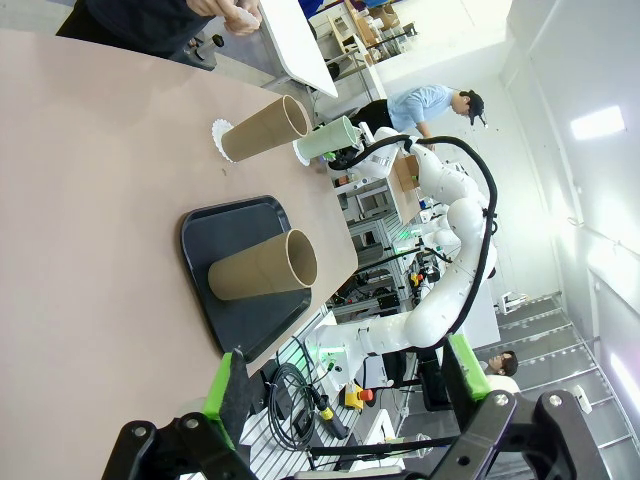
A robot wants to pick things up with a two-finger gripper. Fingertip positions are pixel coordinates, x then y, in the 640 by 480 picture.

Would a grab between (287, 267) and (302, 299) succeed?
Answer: Yes

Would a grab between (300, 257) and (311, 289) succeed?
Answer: No

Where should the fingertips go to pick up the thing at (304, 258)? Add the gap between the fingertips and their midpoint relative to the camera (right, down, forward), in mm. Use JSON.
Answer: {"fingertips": [[268, 235], [287, 296]], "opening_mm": 90, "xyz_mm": [-60, 31, 507]}

